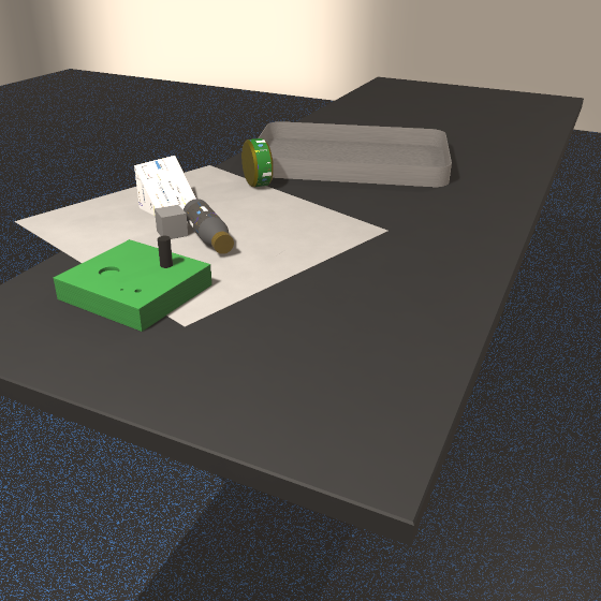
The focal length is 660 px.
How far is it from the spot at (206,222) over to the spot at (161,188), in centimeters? 17.5
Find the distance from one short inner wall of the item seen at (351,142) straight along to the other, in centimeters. 38.2
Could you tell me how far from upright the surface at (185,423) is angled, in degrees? 90
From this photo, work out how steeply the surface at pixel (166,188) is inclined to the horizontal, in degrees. 50
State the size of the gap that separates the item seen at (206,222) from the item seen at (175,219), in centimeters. 0.5
